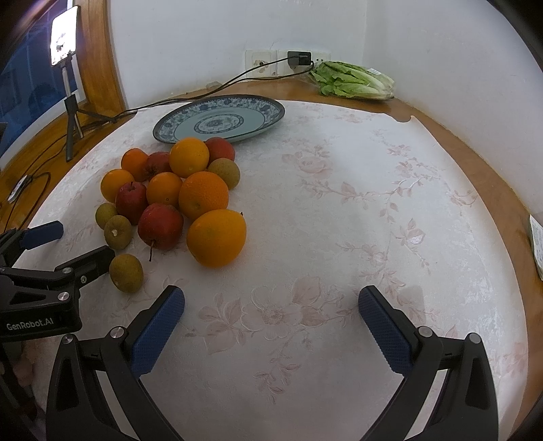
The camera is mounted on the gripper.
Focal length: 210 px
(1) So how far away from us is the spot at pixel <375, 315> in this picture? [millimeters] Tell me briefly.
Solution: Its depth is about 85 millimeters.
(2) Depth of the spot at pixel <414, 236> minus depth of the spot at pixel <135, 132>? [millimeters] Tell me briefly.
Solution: Close to -125 millimeters.
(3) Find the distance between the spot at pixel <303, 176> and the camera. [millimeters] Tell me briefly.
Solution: Depth: 181 millimeters.
